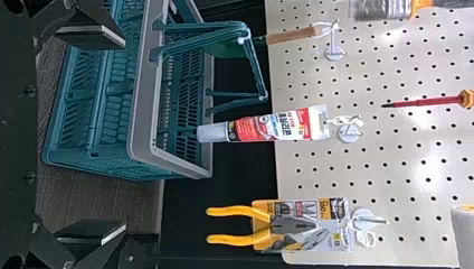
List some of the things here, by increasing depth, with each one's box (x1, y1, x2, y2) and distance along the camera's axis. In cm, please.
yellow-handled pliers: [206, 206, 316, 247], 35.1 cm
teal plastic basket: [41, 0, 205, 182], 36.0 cm
silicone sealant tube: [197, 104, 330, 143], 37.4 cm
white pegboard hook: [326, 114, 364, 143], 44.3 cm
white pegboard hook: [325, 18, 345, 62], 50.1 cm

